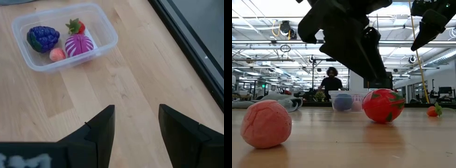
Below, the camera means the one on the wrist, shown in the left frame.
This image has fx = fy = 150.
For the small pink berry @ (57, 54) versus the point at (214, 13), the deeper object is the point at (214, 13).
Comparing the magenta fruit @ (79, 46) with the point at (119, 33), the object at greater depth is the point at (119, 33).
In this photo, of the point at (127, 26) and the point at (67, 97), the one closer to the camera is the point at (67, 97).
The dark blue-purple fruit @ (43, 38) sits 11.3 inches from the camera.
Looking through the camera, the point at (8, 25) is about 13.2 inches away.
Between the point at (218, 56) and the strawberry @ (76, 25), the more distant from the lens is the point at (218, 56).
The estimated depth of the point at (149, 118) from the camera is 11.9 inches.
